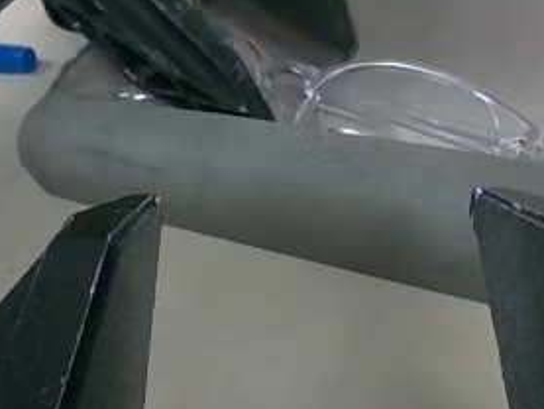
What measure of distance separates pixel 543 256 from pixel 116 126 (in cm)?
12.8

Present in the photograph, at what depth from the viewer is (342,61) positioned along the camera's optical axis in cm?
22.8

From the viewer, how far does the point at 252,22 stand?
0.741 feet

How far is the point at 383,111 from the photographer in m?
0.216

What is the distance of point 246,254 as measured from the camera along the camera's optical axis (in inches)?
7.68

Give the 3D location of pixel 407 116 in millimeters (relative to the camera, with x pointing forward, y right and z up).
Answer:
(214, 37, 24)

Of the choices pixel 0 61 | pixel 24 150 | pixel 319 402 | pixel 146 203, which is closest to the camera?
pixel 146 203

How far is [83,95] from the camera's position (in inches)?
8.14

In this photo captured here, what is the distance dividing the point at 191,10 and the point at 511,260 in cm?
12.6

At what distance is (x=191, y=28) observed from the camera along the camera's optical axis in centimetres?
19.4

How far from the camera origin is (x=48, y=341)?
0.228ft

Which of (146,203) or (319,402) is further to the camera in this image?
(319,402)

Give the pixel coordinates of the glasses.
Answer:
[411, 107]

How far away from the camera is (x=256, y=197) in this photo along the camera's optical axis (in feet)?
0.594

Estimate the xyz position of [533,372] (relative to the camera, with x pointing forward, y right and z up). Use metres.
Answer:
(0.088, 0.028, -0.018)

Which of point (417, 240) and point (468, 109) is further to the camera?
point (468, 109)

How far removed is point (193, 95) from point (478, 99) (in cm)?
7.8
